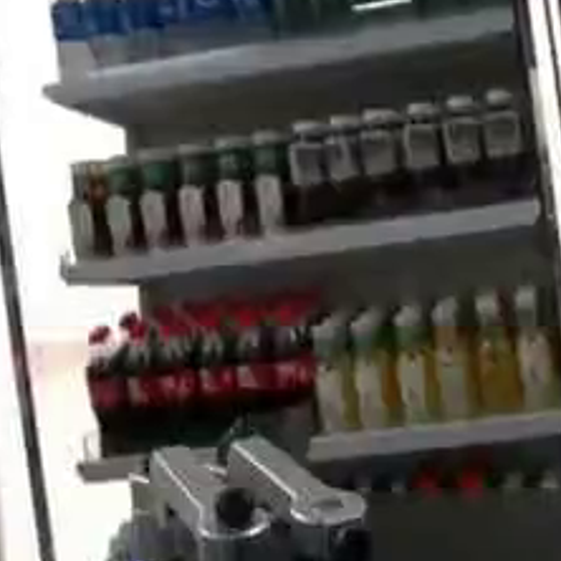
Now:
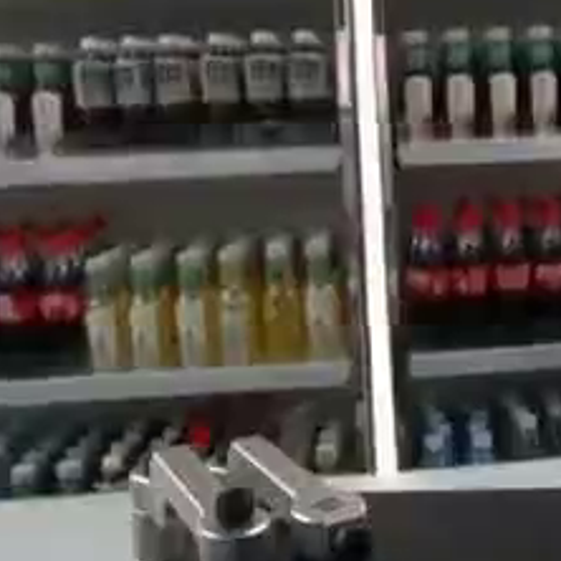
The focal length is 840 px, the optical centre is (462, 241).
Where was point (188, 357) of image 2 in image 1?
[412, 414]
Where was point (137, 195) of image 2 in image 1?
[348, 261]
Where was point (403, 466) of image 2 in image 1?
out of view
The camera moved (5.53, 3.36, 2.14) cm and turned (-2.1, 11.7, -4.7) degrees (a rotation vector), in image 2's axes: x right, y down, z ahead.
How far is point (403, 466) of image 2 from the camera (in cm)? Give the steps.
Match in image 1: out of view, so can't triangulate
Depth ≈ 132.8 cm
